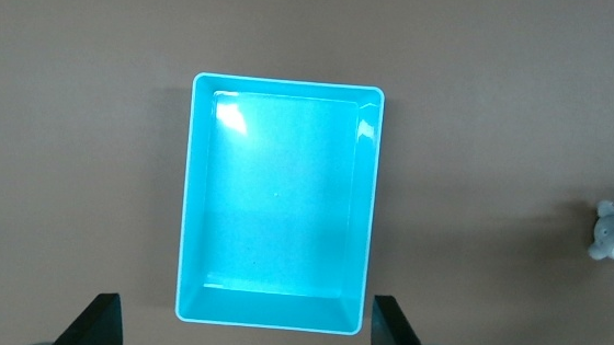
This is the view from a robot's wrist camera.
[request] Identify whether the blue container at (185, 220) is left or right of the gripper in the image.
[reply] Left.
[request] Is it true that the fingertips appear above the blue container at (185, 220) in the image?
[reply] No.
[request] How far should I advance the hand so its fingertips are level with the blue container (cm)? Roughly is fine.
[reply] 38 centimetres.
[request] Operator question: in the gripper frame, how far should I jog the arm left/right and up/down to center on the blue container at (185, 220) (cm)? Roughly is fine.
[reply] Left 10 centimetres / down 5 centimetres.
